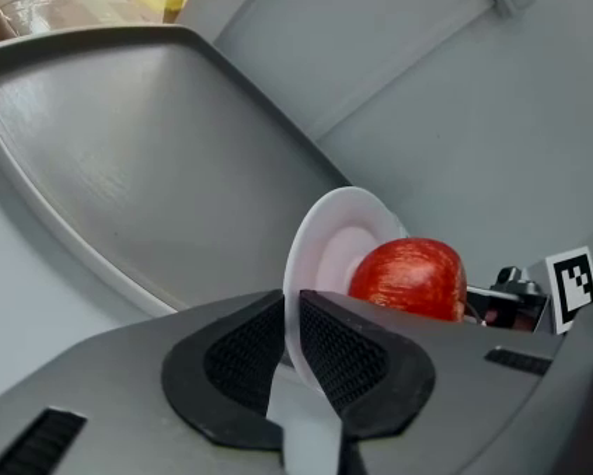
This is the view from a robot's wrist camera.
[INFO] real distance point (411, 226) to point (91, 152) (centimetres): 67.5
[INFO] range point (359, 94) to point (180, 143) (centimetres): 34.8
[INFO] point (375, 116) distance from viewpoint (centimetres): 36.3
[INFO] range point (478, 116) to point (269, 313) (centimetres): 53.5
